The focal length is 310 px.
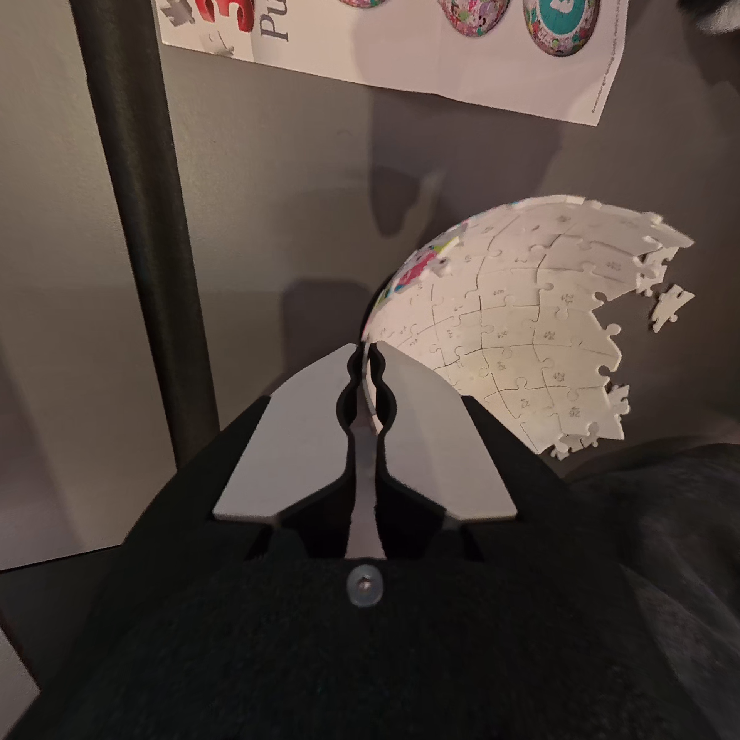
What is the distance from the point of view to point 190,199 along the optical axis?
0.13 meters

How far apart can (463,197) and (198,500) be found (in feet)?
0.58

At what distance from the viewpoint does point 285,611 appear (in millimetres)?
46

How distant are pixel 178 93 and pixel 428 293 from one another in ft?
0.41

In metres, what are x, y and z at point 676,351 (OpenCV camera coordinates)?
(0.271, -0.016, 0.274)

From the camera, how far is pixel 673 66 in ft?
0.57

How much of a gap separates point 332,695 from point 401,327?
0.456 ft

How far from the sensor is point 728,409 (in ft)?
1.13

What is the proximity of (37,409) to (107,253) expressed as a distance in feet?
0.25

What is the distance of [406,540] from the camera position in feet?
0.71

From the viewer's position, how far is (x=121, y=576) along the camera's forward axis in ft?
0.18

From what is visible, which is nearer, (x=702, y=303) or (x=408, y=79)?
(x=408, y=79)

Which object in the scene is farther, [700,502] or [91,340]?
[700,502]

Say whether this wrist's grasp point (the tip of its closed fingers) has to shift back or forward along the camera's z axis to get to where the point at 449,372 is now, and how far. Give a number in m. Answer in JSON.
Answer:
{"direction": "forward", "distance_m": 0.044}

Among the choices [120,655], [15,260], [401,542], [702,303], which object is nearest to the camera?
[120,655]

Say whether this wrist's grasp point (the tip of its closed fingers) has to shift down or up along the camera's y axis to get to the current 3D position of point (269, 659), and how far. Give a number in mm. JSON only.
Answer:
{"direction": "down", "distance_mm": 48}

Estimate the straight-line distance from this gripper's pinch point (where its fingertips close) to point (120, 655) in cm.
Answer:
11.7

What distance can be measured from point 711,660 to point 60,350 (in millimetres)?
334

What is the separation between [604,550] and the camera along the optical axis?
5.7cm

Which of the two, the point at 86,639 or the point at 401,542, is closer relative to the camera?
the point at 86,639

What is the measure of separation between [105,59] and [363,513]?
0.25 meters

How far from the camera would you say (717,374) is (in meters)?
0.31

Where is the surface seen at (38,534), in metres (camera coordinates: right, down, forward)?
(-0.165, 0.082, 0.155)

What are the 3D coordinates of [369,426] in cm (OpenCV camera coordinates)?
(0.0, 3.6, 19.7)

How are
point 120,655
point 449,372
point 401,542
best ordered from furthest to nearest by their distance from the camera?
point 401,542, point 449,372, point 120,655

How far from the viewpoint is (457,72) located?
14.1cm

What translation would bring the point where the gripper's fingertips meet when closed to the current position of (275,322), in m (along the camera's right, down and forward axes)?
(-0.046, -0.014, 0.013)
